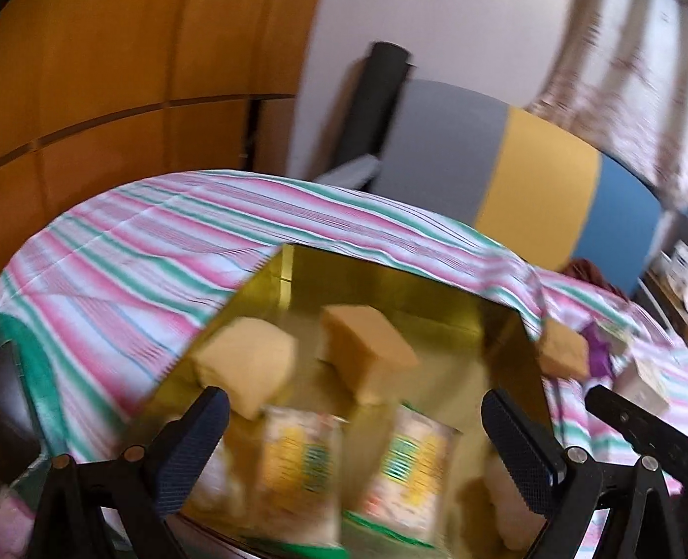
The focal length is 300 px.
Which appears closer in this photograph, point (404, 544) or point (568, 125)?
point (404, 544)

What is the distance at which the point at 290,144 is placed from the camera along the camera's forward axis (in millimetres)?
1343

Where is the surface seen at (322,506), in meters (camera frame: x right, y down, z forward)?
(-0.013, 0.127, 0.135)

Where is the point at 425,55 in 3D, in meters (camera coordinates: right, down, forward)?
(0.314, -0.910, 0.942)

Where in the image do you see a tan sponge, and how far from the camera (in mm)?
[366,344], 212 mm

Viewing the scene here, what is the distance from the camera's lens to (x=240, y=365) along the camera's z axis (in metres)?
0.193

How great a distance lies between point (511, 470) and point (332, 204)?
0.497 m

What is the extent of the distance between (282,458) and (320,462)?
2.3 cm

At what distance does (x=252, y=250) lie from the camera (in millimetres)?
371

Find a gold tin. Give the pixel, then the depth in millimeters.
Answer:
[406,295], 321 millimeters

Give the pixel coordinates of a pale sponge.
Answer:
[248,366]

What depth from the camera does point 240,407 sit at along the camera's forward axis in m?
0.181

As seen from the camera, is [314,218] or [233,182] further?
[233,182]

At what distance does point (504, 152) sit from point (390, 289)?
0.821m

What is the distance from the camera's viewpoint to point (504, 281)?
385 mm

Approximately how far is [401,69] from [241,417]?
1198 mm

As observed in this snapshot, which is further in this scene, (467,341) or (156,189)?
(156,189)

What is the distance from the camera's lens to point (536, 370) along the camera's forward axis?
0.729 feet

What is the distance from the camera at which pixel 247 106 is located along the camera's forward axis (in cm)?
92.0

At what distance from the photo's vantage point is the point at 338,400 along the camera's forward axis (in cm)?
22.9
